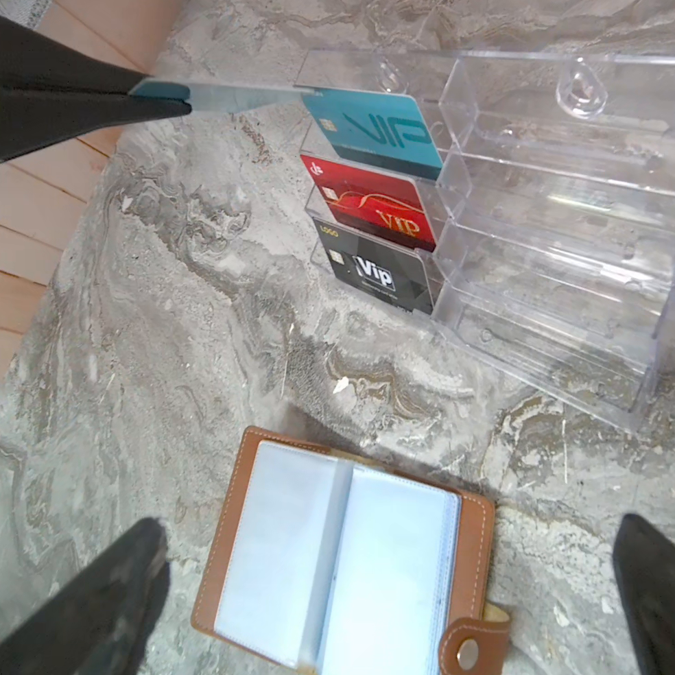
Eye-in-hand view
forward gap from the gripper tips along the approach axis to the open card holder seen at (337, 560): 0.09m.
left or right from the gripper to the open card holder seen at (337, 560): Left.
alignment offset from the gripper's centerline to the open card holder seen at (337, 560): Left: 0.02m and down: 0.14m.
